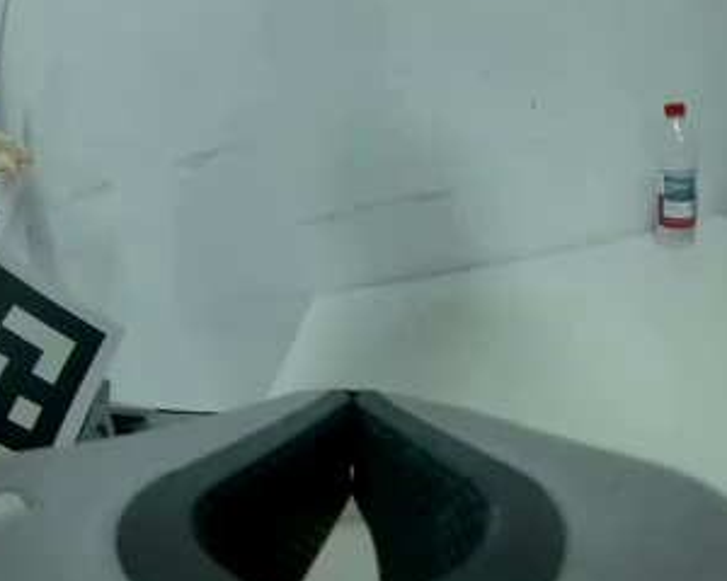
Please compare the spot at pixel (529, 192) and the spot at pixel (577, 374) and say which is nearer to the camera.
spot at pixel (577, 374)

Tell me how far into the scene the small bottle near (677, 173) sits, measured from the camera. Answer in inches.
17.5

Is the spot at pixel (158, 95) less than 8.8 in away from where the picture was taken?
no

Looking from the camera, how much further away is the spot at pixel (447, 151) than the spot at pixel (318, 378)? Answer in inches.
4.3

Can you tell me which is farther away, the spot at pixel (510, 328) or the spot at pixel (325, 291)?
spot at pixel (325, 291)

